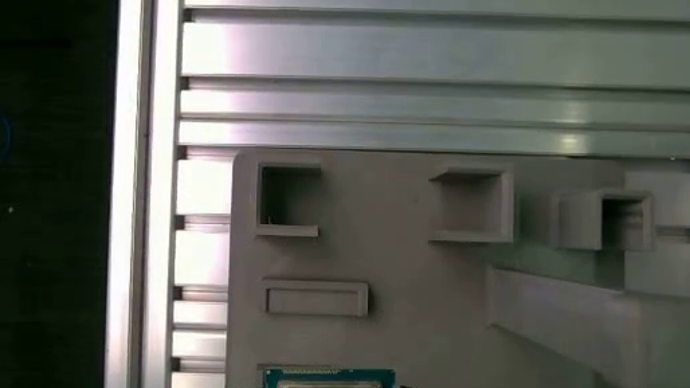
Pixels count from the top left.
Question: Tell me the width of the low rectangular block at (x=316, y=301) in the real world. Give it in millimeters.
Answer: 18 millimeters

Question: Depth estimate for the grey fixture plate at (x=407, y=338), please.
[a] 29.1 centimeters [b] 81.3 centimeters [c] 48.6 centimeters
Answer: a

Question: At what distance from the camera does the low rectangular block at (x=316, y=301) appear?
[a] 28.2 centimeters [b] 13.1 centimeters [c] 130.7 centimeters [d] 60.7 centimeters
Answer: a

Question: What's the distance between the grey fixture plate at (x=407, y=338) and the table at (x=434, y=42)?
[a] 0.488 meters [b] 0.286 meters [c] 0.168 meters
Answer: c

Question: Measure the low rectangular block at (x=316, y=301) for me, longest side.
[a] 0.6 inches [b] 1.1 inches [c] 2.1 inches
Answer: c

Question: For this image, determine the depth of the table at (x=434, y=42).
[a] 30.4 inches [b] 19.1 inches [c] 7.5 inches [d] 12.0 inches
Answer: d

